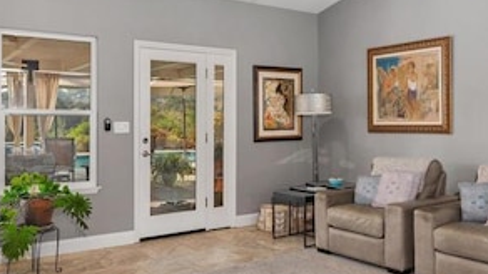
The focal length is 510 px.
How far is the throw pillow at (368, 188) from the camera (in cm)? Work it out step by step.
Edges: (367, 174), (367, 205)
True size ~ 28.4 cm
Size in pixels = 205 - 174 = 31 px
Depth = focal length * true size / size in pixels = 510 * 28.4 / 31 = 467.2 cm
